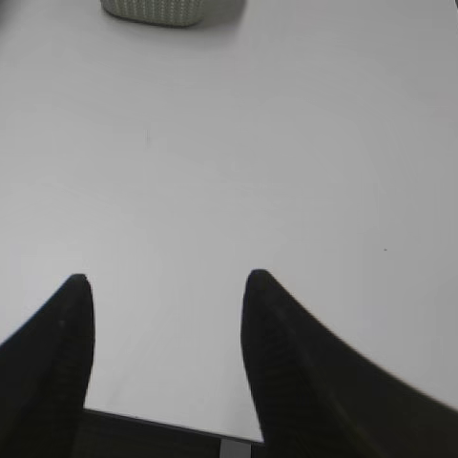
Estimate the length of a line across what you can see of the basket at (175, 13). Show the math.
Real size ≈ 9.9 cm
Edge pixels: (111, 13), (203, 13)
Size in pixels = 203 - 111 = 92 px
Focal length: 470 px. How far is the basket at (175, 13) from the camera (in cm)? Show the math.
Depth = focal length * real size / size in pixels = 470 * 9.9 / 92 = 50.6 cm
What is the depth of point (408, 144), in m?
0.43
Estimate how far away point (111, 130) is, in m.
0.42
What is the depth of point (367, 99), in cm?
46.3
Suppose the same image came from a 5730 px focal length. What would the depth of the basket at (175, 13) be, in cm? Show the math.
Depth = focal length * real size / size in pixels = 5730 * 9.9 / 92 = 616.6 cm
